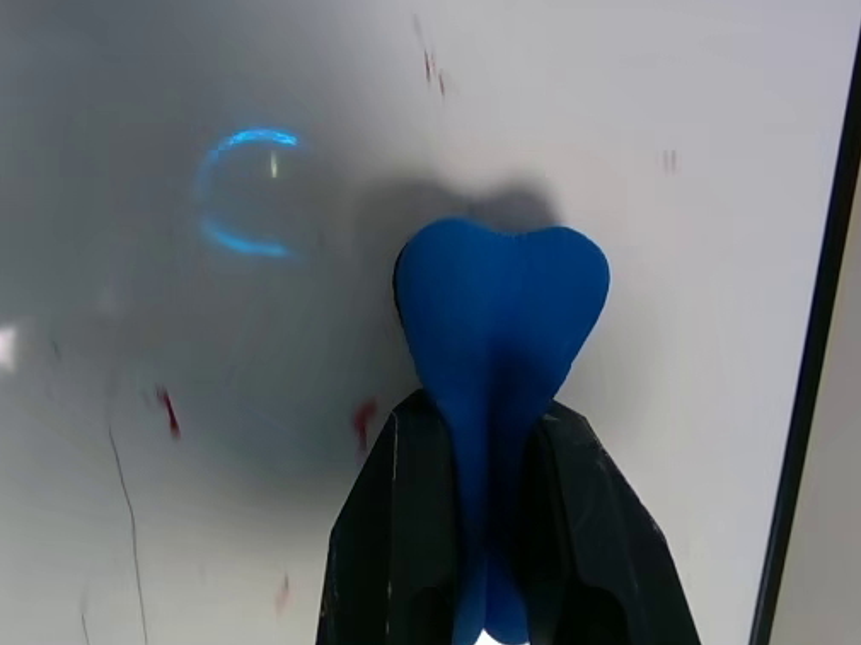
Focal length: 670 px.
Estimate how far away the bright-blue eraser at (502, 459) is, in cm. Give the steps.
True size ≈ 6.9 cm
Opposite edges: (502, 232), (502, 640)
Apparent size = 640 - 232 = 408 px
Distance = focal length * true size / apparent size = 670 * 6.9 / 408 = 11.3 cm
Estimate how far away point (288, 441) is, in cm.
13.0
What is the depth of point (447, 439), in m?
0.103
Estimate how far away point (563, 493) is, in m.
0.092
